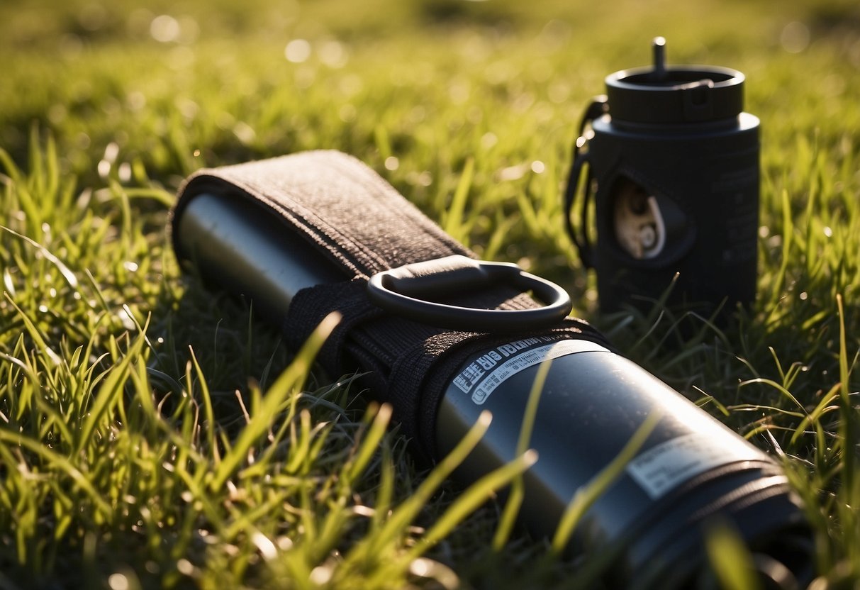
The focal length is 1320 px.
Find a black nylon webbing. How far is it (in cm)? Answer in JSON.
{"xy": [364, 251], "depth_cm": 60.8}
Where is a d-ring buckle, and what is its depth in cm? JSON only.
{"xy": [461, 277], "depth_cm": 57.9}
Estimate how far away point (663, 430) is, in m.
0.49
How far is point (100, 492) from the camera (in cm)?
50.4
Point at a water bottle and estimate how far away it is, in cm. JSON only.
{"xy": [669, 189], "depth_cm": 64.1}
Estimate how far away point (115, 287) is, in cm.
69.1
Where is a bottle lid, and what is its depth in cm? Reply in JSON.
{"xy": [673, 92], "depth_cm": 62.4}
